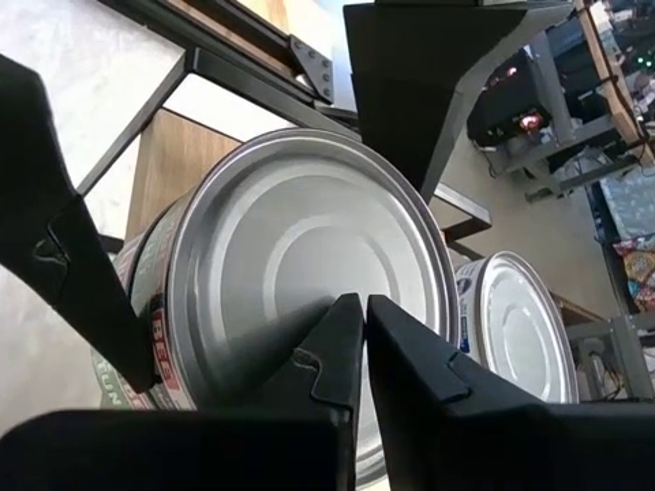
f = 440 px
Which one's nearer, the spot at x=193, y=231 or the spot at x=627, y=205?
the spot at x=193, y=231
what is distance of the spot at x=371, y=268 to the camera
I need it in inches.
4.3 in
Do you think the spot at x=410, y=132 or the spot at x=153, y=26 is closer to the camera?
the spot at x=410, y=132
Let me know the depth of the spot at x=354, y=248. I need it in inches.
4.2 in
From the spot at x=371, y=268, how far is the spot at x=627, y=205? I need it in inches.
162.5 in
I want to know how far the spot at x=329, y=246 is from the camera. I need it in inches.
4.1 in
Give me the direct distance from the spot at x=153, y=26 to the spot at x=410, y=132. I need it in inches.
11.7 in
